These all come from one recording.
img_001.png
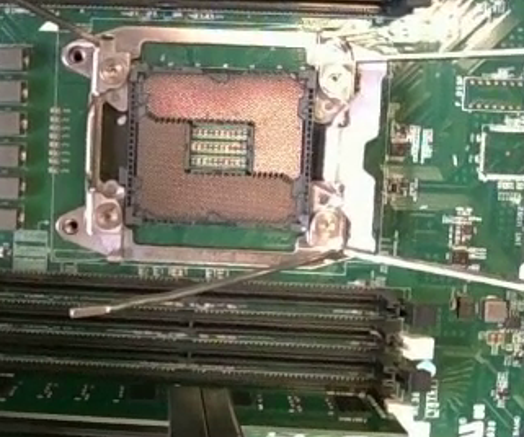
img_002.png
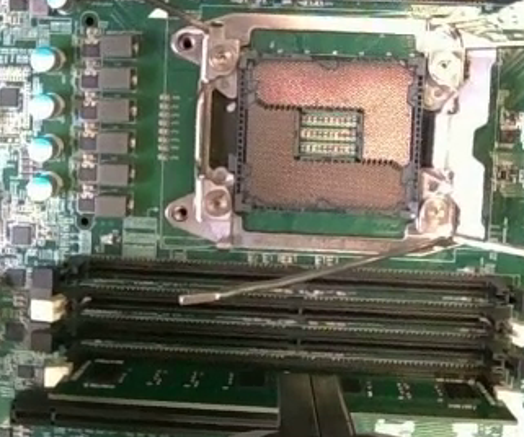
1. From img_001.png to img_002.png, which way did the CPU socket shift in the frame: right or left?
right
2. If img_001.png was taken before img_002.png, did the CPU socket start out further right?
no
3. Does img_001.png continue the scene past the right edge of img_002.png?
yes
